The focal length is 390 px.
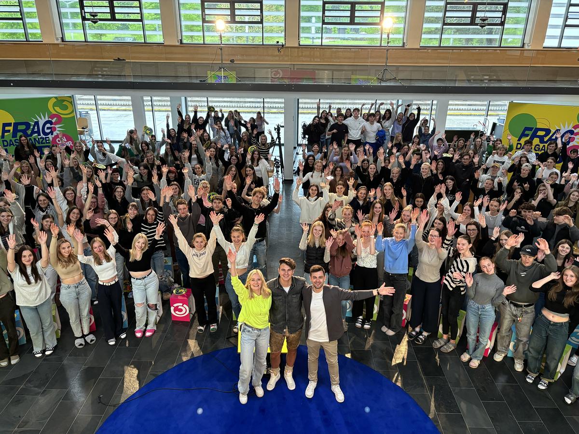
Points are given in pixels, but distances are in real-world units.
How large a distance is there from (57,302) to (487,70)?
12915 millimetres

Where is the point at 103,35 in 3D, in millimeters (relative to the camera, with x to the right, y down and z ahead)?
(-7641, -7482, 16125)

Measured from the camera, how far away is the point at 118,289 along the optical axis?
534 cm

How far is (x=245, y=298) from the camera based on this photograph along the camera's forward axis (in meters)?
4.27

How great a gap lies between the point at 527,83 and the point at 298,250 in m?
9.25

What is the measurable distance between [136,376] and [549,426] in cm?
486

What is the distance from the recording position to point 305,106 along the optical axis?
17281 millimetres

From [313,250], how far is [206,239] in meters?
1.49

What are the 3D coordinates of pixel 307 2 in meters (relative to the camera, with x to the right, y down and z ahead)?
(0.70, -8.55, 15.62)

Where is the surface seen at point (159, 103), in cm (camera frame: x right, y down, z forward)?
(-575, -502, 1731)

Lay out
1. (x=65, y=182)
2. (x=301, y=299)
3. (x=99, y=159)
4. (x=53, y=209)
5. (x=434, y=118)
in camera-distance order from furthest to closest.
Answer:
(x=434, y=118) → (x=99, y=159) → (x=65, y=182) → (x=53, y=209) → (x=301, y=299)

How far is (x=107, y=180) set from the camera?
7.84 m

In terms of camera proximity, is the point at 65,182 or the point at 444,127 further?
the point at 444,127

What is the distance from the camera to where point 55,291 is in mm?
5590

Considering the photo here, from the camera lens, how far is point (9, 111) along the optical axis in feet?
36.2

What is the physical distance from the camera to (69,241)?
5.04m

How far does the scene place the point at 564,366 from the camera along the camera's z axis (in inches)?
190

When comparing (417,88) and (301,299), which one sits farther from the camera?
(417,88)

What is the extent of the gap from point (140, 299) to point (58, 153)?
489 cm

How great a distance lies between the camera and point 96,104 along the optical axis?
1759 cm

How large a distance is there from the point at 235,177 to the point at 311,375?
4.45 metres

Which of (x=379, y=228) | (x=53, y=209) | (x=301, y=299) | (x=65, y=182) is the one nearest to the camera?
(x=301, y=299)

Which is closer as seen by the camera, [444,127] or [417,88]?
[417,88]
